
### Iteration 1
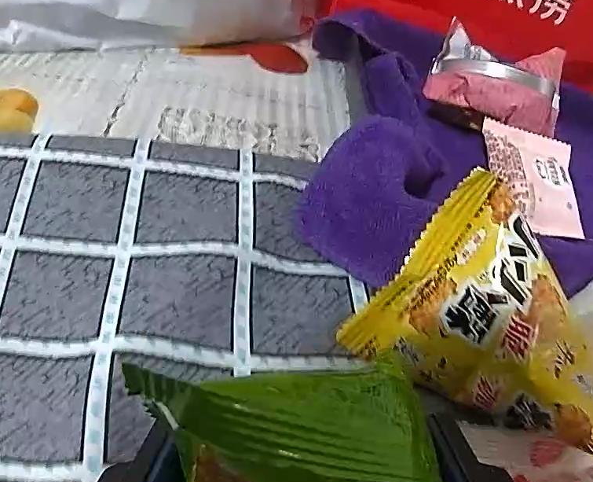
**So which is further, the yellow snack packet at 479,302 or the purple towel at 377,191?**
The purple towel

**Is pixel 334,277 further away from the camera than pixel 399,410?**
Yes

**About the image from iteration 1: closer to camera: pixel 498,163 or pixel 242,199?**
Pixel 242,199

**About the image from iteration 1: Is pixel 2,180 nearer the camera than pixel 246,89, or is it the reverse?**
Pixel 2,180


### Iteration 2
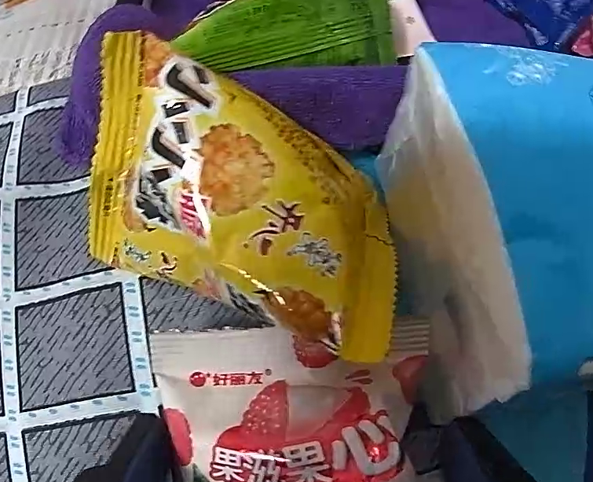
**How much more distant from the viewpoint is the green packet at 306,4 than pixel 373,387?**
2.6cm

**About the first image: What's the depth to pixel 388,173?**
16.0cm

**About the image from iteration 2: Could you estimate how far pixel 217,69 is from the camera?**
12.8cm

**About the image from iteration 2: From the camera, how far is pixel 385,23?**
15.0cm

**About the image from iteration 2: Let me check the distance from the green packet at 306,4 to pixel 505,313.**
10.0cm

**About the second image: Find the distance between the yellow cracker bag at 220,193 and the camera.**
9.9cm

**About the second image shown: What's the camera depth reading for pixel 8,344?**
12.5cm

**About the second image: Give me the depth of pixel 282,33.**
12.9cm

